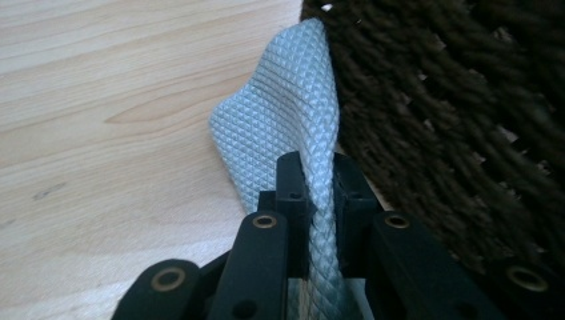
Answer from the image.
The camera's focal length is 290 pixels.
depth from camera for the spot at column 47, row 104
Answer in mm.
138mm.
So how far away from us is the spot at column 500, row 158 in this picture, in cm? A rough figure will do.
8cm.
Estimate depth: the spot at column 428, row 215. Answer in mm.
92mm.
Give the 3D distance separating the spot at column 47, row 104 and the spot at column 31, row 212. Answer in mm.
54mm.
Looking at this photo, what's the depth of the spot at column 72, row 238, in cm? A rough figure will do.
11cm.
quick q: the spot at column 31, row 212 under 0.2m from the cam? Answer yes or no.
Yes.
